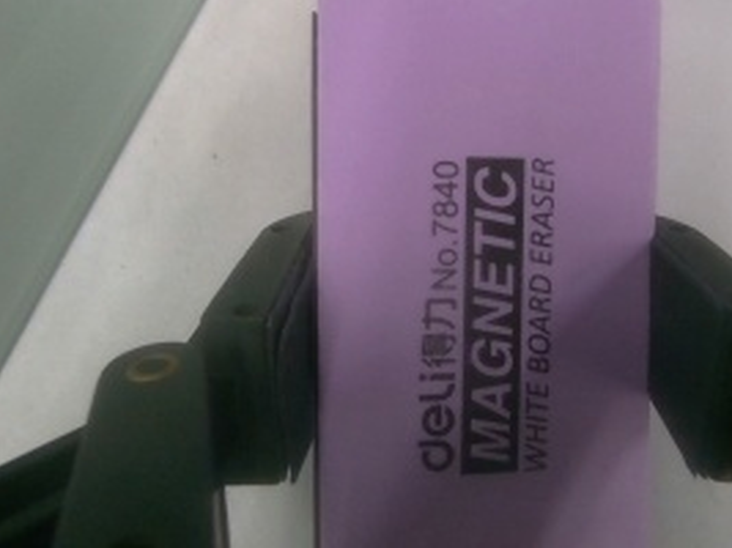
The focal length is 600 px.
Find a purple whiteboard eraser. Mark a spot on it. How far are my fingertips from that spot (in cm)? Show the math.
Where the fingertips would meet: pixel (467, 259), depth: about 11.4 cm
Purple whiteboard eraser: pixel (486, 50), depth: about 7.8 cm
Forward = object depth - fingertip depth = 7.8 - 11.4 = -3.6 cm
Right of the fingertips: about 0.0 cm
Down from the fingertips: about -3.0 cm
Distance = sqrt(forward^2 + right^2 + down^2) = sqrt((-3.6)^2 + 0.0^2 + (-3.0)^2) = 4.7 cm
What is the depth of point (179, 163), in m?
0.14
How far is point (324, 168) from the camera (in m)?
0.08
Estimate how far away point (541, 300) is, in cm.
7.8
